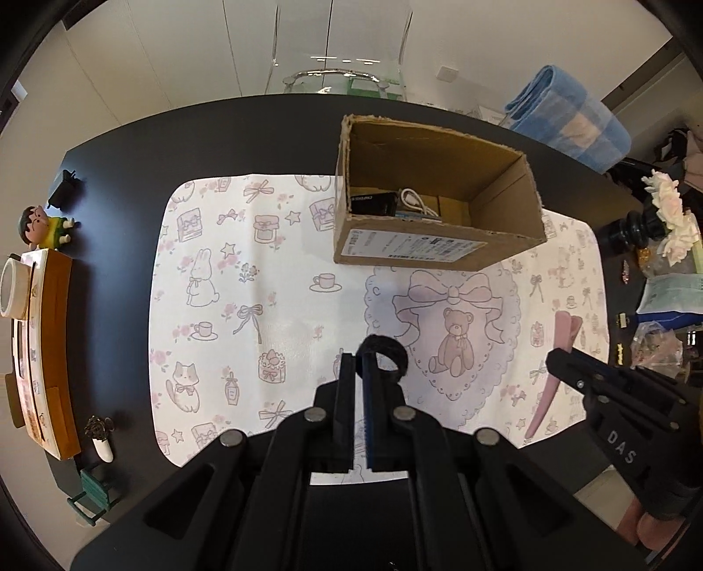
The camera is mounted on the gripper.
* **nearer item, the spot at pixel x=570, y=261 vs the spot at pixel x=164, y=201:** The spot at pixel x=164, y=201.
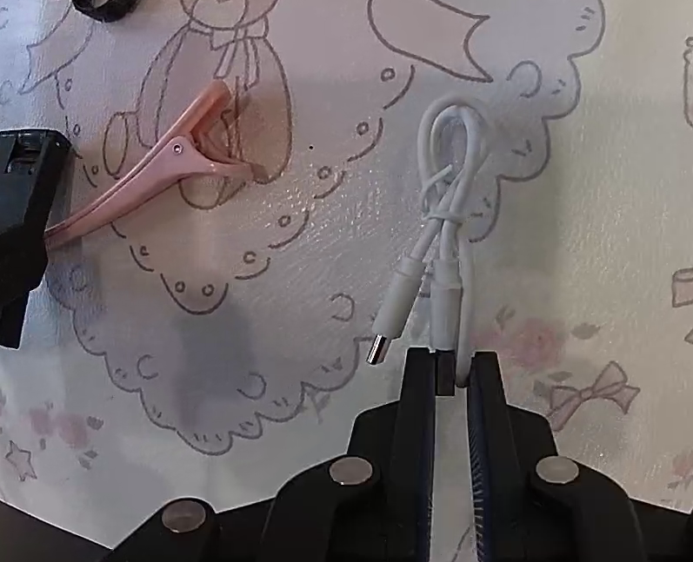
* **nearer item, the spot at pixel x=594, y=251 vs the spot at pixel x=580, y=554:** The spot at pixel x=580, y=554.
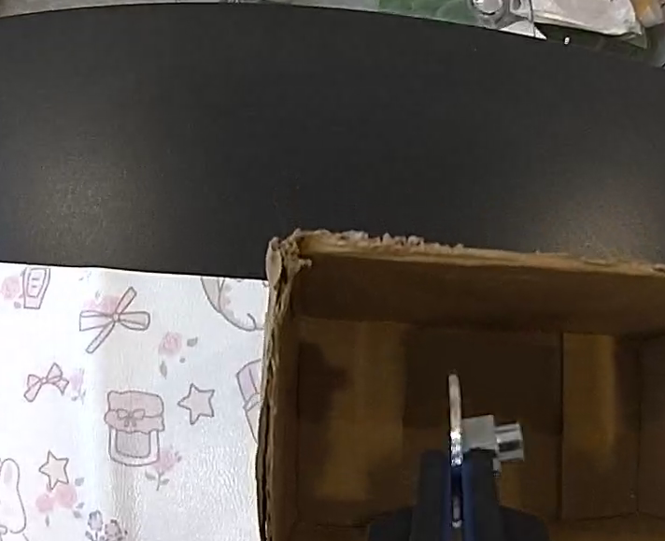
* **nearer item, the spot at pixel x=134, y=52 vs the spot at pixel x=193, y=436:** The spot at pixel x=193, y=436.
